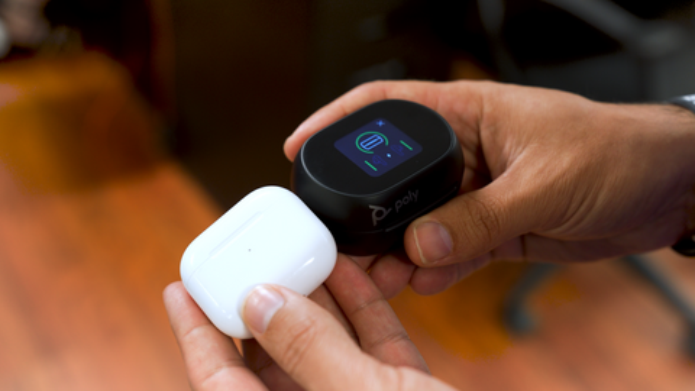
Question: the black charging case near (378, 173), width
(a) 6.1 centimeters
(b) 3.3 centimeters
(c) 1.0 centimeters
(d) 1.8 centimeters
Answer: (a)

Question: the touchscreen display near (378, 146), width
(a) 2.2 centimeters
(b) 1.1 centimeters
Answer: (a)

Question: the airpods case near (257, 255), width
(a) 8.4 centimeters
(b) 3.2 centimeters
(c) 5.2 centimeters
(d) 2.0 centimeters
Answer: (c)

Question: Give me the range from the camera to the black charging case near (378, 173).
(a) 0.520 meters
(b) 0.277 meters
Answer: (b)

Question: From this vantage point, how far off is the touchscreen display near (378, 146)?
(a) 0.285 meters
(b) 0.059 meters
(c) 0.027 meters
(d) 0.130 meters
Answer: (a)

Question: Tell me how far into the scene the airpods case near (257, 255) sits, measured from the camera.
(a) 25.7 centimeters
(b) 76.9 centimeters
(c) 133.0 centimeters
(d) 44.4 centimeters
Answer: (a)

